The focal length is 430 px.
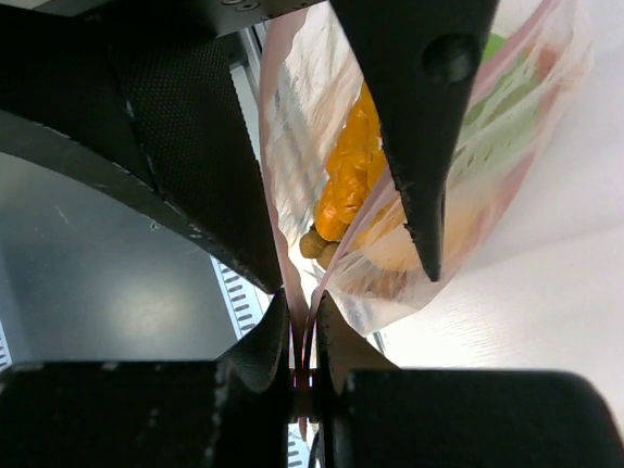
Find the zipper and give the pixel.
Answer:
(303, 325)

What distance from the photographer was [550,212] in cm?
39.1

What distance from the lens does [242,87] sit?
47.3 centimetres

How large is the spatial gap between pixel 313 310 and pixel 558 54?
386 millimetres

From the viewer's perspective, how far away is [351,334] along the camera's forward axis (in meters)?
0.099

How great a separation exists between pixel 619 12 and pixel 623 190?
155 millimetres

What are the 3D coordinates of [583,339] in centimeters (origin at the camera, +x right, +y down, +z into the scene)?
(24.8, 9.7, 38.5)

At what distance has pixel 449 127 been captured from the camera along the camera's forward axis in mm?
82

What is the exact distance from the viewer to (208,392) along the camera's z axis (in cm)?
3.2

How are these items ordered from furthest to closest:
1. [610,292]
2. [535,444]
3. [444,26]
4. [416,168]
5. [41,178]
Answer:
[41,178] > [610,292] > [416,168] > [444,26] > [535,444]

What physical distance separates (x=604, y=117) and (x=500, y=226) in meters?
0.128

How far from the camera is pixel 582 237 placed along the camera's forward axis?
0.384m

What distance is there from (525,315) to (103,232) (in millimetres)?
488

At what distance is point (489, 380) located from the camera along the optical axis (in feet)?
0.109

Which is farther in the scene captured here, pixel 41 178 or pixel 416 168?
pixel 41 178

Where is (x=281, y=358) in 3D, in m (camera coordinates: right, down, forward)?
(-0.006, 0.025, 0.085)

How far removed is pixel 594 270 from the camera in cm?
38.2

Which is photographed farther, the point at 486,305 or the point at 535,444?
the point at 486,305
